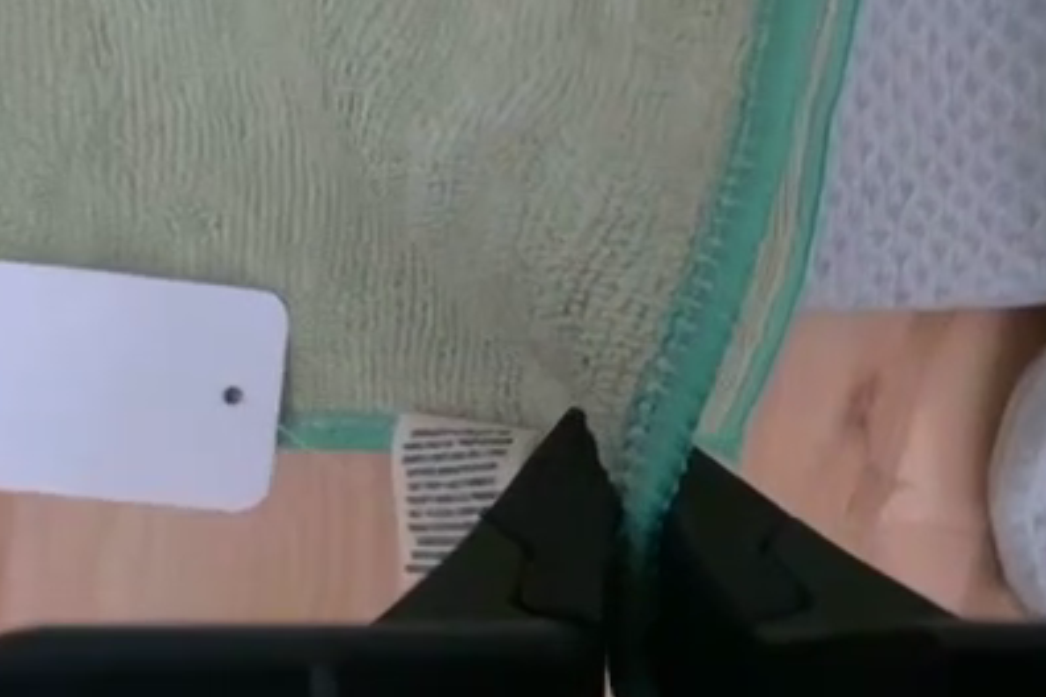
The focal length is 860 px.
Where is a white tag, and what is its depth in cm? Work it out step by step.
Position in the image: (114, 381)
Endpoints: (102, 501), (127, 275)
Apparent size = √((127 − 102)² + (501 − 275)²) = 227 px
Physical size ≈ 4.4 cm
Depth = focal length × physical size / apparent size = 860 × 4.4 / 227 = 16.7 cm
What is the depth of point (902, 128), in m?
0.180
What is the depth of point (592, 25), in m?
0.158
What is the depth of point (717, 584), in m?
0.064
